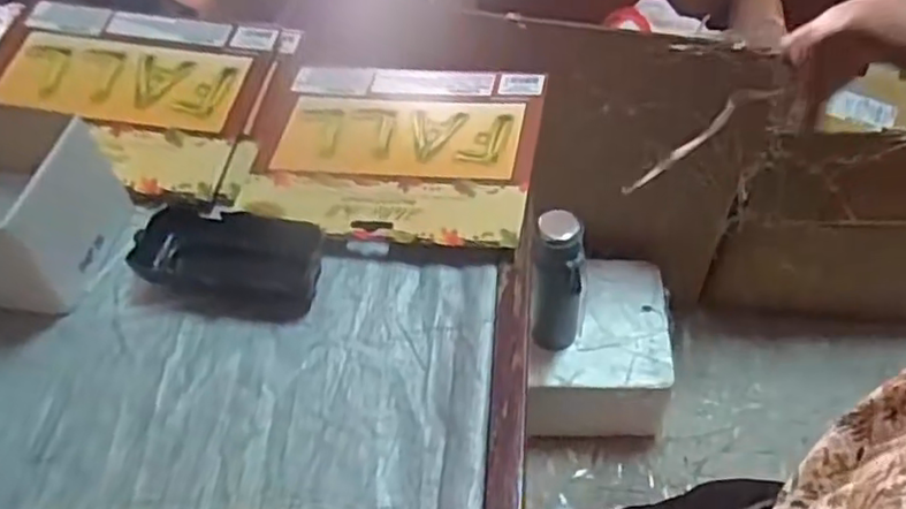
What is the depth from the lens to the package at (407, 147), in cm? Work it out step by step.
Edge pixels: (260, 152), (534, 162)
True size across the view ≈ 18.9 cm
Size in pixels = √((534 - 260)² + (162 - 152)²) = 274 px
Focal length ≈ 730 px
Distance from the camera = focal length · true size / size in pixels = 730 · 18.9 / 274 = 50.4 cm
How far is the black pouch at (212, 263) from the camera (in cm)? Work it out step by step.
Edge pixels: (133, 245), (319, 278)
True size across the view ≈ 11.7 cm
Size in pixels = √((319 - 133)² + (278 - 245)²) = 189 px
Distance from the camera = focal length · true size / size in pixels = 730 · 11.7 / 189 = 45.2 cm
